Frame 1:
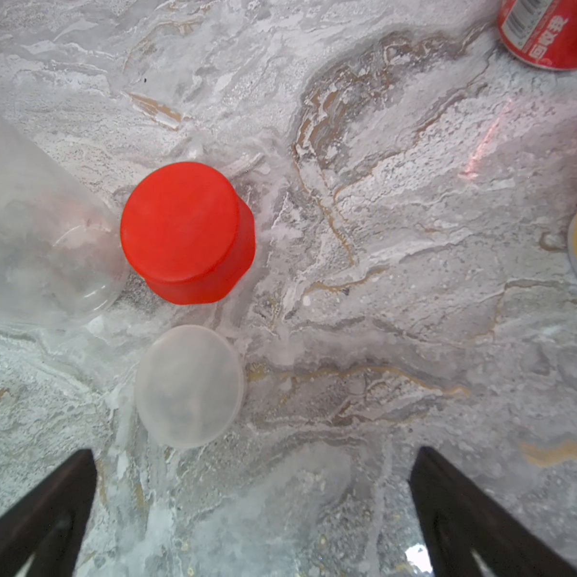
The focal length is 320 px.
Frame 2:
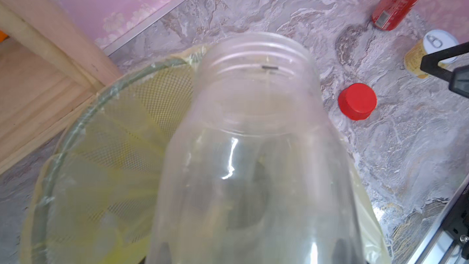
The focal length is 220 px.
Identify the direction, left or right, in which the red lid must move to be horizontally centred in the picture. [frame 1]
Right.

